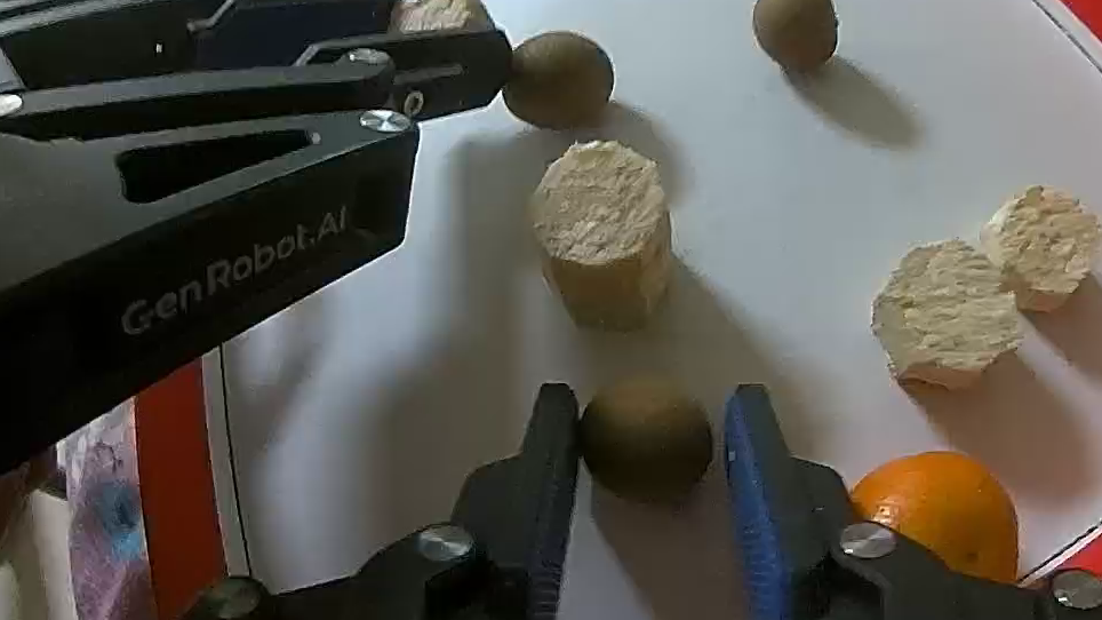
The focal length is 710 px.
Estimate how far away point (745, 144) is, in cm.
16.4
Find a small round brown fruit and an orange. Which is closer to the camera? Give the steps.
Small round brown fruit: pixel (795, 17), depth ≈ 16.0 cm
Orange: pixel (941, 498), depth ≈ 9.7 cm
Compare the depths: 9.7 < 16.0
Closer: orange
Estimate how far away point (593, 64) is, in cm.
15.7
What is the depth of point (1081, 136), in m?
0.16
